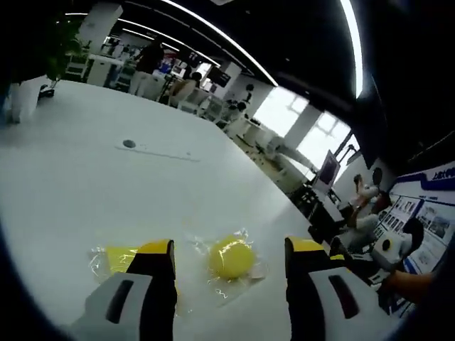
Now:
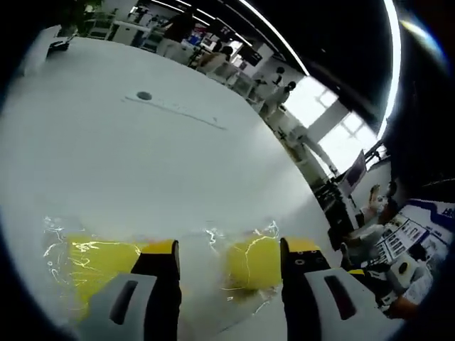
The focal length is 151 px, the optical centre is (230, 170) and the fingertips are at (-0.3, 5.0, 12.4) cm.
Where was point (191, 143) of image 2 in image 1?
[172, 179]
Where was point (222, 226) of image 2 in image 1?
[204, 235]
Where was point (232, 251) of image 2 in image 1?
[214, 251]
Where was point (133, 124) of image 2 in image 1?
[126, 170]
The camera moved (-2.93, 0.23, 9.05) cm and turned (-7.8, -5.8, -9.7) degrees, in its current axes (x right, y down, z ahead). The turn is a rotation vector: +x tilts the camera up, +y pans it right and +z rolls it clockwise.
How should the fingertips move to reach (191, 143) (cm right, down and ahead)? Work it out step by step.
Same point in image 1: (172, 179)
Lens distortion: small
With the camera's turn undone = (172, 179) rotated by (7.8, 5.8, 9.7) degrees = (190, 150)
Parallax in y = 150 − 143 = 7 px, too small to triangulate
Depth by eye ≈ 28.2 cm
Right of the camera ≈ -7.5 cm
Down from the camera ≈ -5.2 cm
Offset = (right, down, depth) − fingertips = (-7.5, -5.2, 28.2) − (-0.3, 5.0, 12.4) = (-7.2, -10.2, 15.8) cm
Is that point where the fingertips would close? no
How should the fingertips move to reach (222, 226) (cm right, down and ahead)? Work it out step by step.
Same point in image 1: (204, 235)
Lens distortion: too large to triangulate
Depth by eye ≈ 20.5 cm
Right of the camera ≈ -1.2 cm
Down from the camera ≈ 8.1 cm
Offset = (right, down, depth) − fingertips = (-1.2, 8.1, 20.5) − (-0.3, 5.0, 12.4) = (-0.9, 3.1, 8.1) cm
Is that point where the fingertips would close? no
